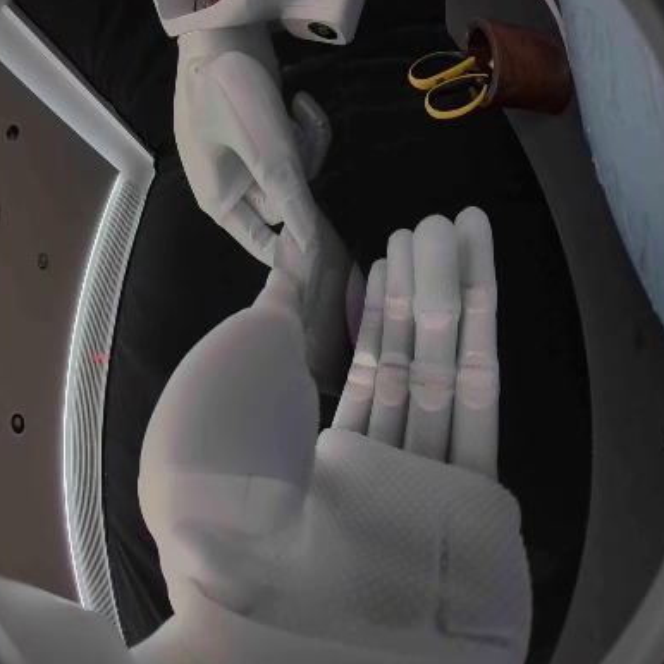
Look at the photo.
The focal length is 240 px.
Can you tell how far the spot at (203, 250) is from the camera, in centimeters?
79.6
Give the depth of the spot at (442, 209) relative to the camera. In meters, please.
0.567
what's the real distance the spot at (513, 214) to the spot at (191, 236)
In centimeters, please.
115.2
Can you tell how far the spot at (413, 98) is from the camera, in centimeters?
62.5
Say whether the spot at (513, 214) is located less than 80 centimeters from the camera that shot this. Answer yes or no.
yes
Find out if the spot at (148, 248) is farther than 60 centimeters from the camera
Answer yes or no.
yes
